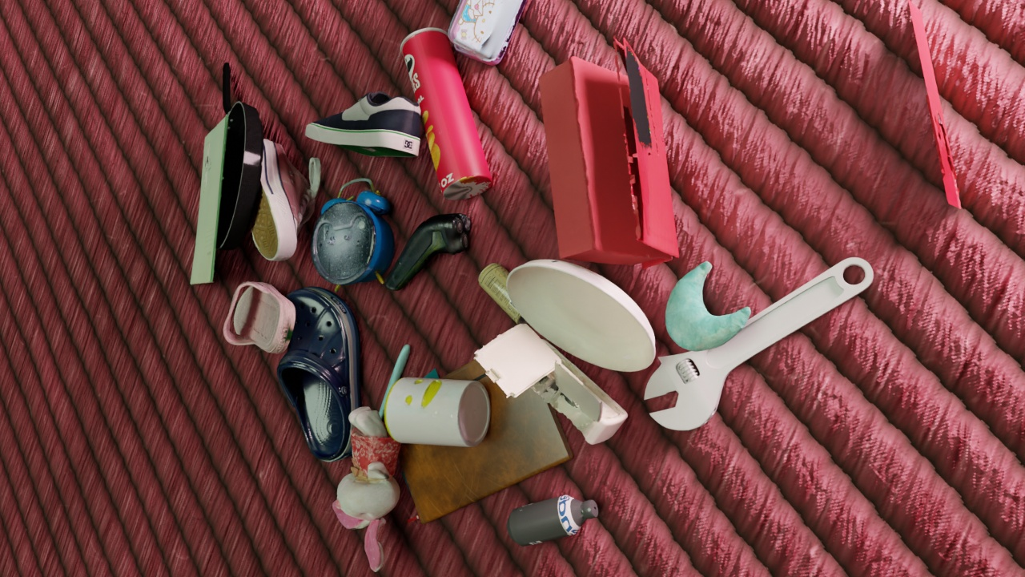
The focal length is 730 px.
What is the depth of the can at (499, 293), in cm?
91.7
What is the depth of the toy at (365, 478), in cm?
95.7
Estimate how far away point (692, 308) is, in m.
0.773
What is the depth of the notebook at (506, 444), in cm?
94.4
